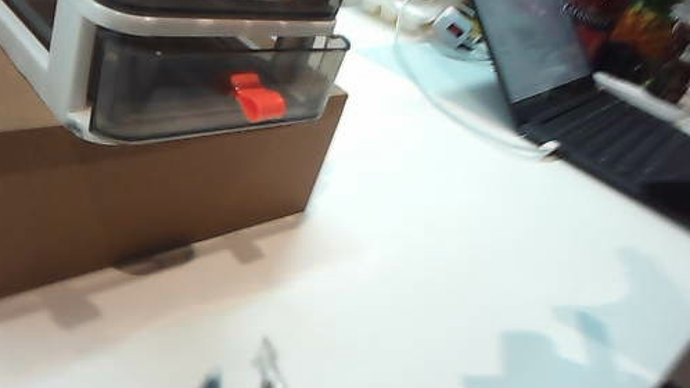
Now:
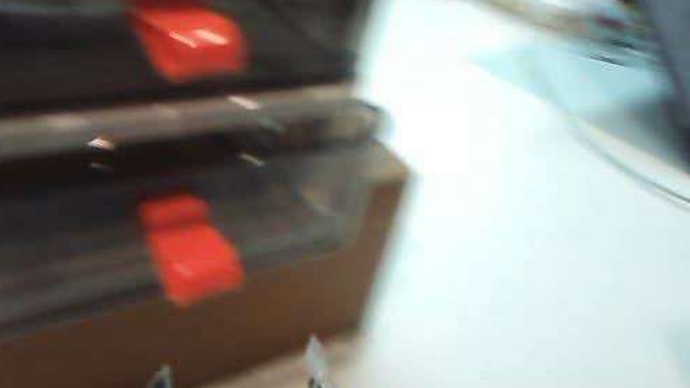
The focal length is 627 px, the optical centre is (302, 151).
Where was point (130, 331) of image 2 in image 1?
[178, 185]
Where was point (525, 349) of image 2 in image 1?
[408, 225]
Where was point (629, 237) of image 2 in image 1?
[470, 169]
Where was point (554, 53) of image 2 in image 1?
[416, 51]
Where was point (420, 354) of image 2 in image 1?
[344, 224]
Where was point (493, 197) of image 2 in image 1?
[381, 141]
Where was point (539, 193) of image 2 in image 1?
[411, 140]
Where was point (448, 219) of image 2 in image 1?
[352, 153]
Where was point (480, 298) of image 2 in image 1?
[377, 198]
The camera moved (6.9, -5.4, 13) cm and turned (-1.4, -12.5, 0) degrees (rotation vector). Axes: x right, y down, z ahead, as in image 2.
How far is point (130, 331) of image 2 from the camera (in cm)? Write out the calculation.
Same point in image 1: (178, 185)
Lens distortion: small
Without the rotation = (178, 185) rotated by (1.4, 12.5, 0) degrees = (316, 169)
Disparity in x = 316 − 130 = 186 px
Pixels from centre = 316 − 302 = 14 px
Depth = (focal length × move right − pixels from centre × move ahead) / disparity = (627 × 6.9 − 14 × 13) / 186 = (4326.3 − 182) / 186 = 4144.3 / 186 = 22.3 cm
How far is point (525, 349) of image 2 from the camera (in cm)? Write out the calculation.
Same point in image 1: (408, 225)
Lens distortion: small
Without the rotation = (408, 225) rotated by (1.4, 12.5, 0) degrees = (556, 214)
Disparity in y = 214 − 349 = -135 px
Pixels from centre = 214 − 151 = 63 px
Depth = (focal length × move down − pixels from centre × move ahead) / disparity = (627 × (-5.4) − 63 × 13) / (-135) = (-3385.8 − 819) / (-135) = -4204.8 / (-135) = 31.1 cm
